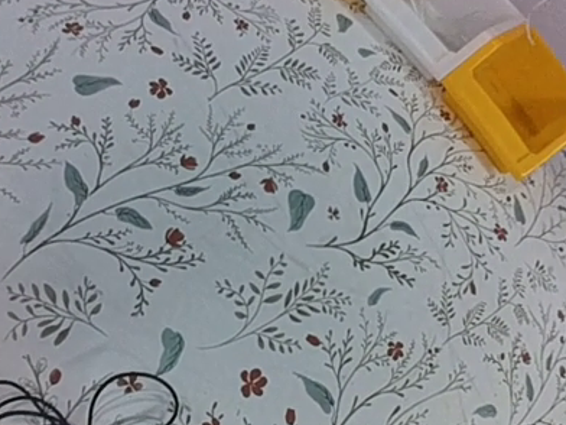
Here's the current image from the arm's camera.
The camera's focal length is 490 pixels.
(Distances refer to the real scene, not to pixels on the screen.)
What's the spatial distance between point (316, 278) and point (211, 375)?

distance from point (316, 278) to point (211, 375) is roughly 9.5 centimetres

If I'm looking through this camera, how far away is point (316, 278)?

Relative to the camera, point (316, 278) sits at a depth of 31.0 centimetres.

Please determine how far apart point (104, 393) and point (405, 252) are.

Point (104, 393) and point (405, 252) are 23.0 centimetres apart.

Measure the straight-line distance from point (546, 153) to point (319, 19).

Measured point to point, point (546, 153) and point (319, 19) are 24.7 centimetres apart.

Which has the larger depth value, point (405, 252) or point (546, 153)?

Checking point (405, 252) against point (546, 153), the farther from the camera turns out to be point (546, 153).

